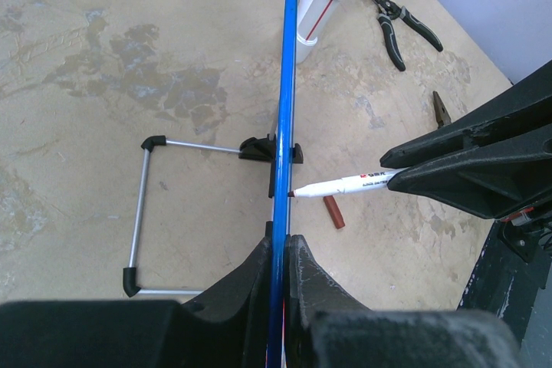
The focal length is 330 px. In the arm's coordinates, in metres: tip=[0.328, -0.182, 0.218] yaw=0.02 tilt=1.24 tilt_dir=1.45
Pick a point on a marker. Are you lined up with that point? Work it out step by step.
Marker: at (367, 182)
Spot straight below the gripper: (217, 280)
Error right in the picture ≈ 0.054 m
Error up in the picture ≈ 0.040 m
Picture right, in the arm's axes = (cos(yaw), sin(yaw)) = (cos(0.02), sin(0.02)) = (1.000, 0.020)
Picture up, in the arm's axes = (-sin(yaw), cos(yaw)) = (-0.020, 1.000)
Move = error right * picture right + error up * picture up = 0.054 * (1.000, 0.020) + 0.040 * (-0.020, 1.000) = (0.053, 0.041) m
Target = tip + move = (0.328, -0.182) + (0.053, 0.041) = (0.381, -0.141) m
Distance to move = sqrt(0.053^2 + 0.041^2) = 0.067 m
Lined up (within 0.02 m)? 0.067 >= 0.02, so no
